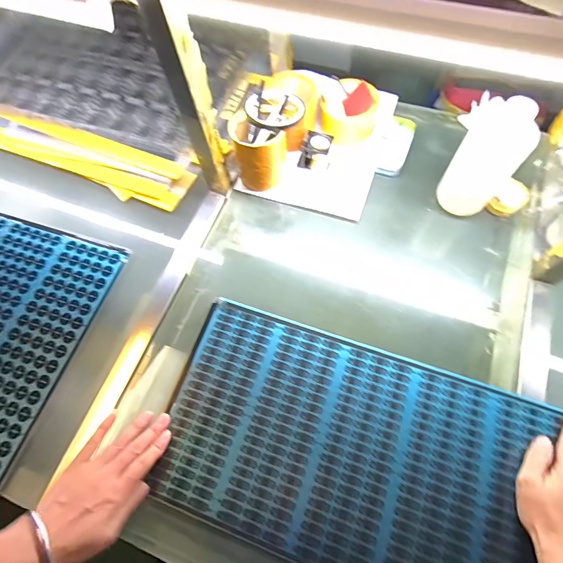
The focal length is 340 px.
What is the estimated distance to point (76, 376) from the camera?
0.466 meters

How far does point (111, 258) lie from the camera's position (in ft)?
1.749

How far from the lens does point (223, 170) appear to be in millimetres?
525

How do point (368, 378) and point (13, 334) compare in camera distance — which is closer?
point (368, 378)

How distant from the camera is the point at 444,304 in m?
0.484

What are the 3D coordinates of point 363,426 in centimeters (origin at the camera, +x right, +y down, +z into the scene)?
(10.1, 17.9, 41.7)

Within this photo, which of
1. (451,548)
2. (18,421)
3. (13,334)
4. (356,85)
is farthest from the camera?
(356,85)

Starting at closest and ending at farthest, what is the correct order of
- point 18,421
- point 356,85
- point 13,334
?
point 18,421
point 13,334
point 356,85

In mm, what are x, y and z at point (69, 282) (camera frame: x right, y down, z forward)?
(-329, 2, 523)

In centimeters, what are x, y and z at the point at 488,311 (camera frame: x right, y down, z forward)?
(29.2, 4.3, 47.6)

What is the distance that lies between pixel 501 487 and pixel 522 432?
0.228 ft

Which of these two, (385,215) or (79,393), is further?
(385,215)

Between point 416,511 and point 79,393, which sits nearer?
point 416,511

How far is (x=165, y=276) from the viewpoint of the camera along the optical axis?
0.514 meters

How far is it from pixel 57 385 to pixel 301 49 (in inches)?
36.66

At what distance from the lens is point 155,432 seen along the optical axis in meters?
0.419

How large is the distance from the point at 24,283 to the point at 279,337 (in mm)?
415

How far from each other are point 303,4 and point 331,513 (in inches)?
23.60

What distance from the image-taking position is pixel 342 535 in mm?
376

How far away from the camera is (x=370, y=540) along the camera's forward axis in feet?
1.221

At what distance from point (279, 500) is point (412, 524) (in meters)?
0.150

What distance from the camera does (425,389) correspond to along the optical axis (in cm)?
42.9

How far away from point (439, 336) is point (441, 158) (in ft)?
0.993
